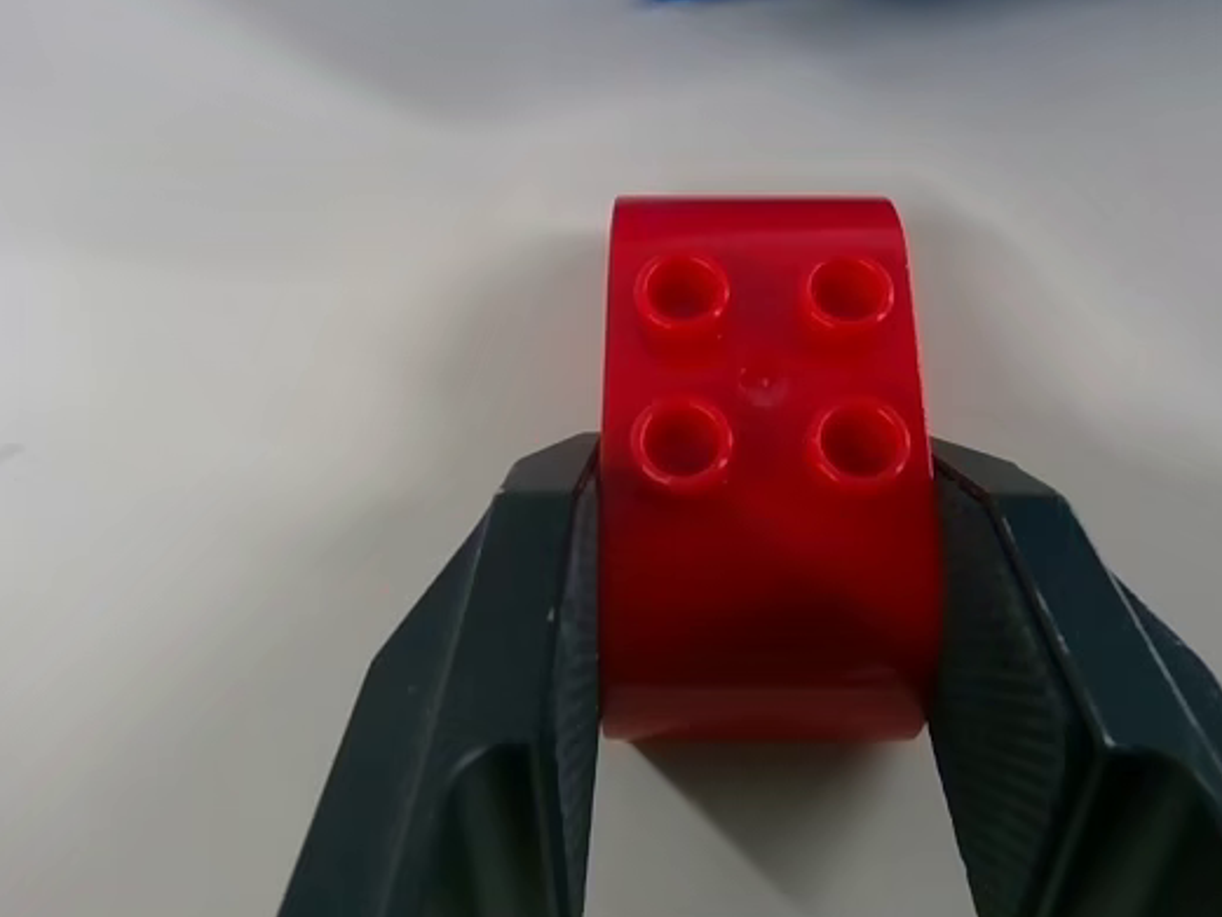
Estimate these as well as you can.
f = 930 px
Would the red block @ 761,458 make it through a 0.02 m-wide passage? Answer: No.
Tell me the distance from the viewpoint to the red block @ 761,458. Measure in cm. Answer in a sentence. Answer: Along the camera's viewing axis, the red block @ 761,458 is 8.5 cm out.
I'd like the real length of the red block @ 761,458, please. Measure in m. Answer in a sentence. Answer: The longest measurement of the red block @ 761,458 is around 0.055 m.
